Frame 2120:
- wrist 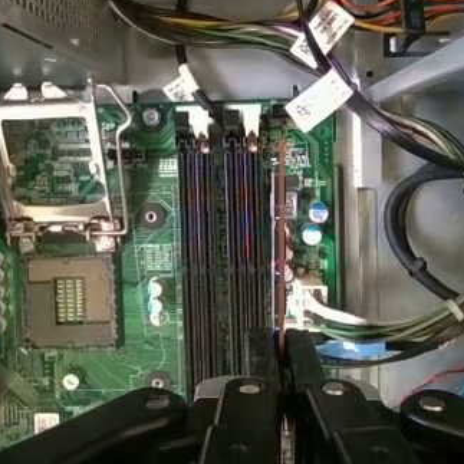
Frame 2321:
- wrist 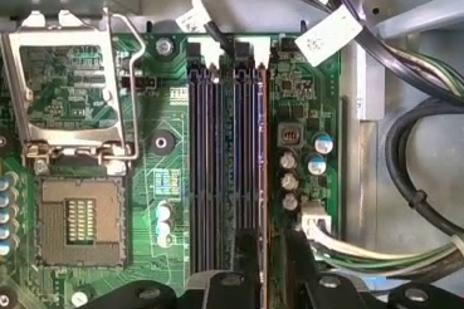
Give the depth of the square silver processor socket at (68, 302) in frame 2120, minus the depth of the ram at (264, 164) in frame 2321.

4.0 cm

